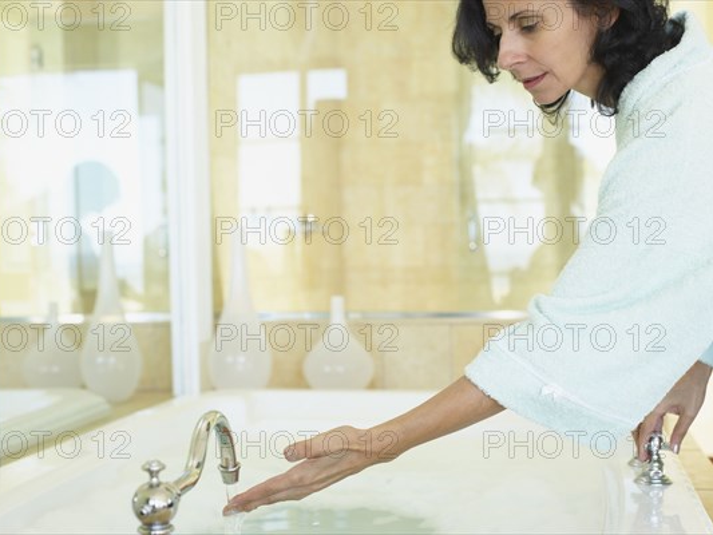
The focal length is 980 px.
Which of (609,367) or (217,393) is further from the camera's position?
(217,393)

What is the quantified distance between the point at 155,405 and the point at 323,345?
0.66 m

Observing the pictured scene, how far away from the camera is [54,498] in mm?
1677

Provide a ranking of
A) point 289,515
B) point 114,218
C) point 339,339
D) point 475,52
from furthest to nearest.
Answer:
point 339,339
point 114,218
point 289,515
point 475,52

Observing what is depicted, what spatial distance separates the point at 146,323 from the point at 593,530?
1603 mm

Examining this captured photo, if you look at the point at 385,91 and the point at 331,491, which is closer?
the point at 331,491

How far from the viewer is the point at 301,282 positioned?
351 cm

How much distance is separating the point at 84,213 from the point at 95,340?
1.11 ft

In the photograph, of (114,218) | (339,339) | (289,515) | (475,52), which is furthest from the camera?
(339,339)

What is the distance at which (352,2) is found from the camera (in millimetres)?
3518

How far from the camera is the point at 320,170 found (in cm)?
355

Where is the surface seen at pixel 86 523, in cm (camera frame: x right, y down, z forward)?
(-46, 44, 167)

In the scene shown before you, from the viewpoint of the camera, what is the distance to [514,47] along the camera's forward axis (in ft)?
3.67

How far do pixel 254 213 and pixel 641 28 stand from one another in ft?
8.22

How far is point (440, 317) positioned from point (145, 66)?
4.36ft

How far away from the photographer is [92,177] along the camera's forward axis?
246 centimetres

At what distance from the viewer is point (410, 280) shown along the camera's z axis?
350cm

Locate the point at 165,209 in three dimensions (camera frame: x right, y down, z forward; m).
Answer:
(-0.58, -0.18, 2.94)

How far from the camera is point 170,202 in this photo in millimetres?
2957

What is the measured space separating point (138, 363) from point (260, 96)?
1.20 meters

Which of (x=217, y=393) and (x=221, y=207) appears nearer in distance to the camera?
(x=217, y=393)

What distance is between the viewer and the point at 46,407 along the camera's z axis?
7.41ft

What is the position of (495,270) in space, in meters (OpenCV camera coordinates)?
(0.49, 0.01, 3.46)
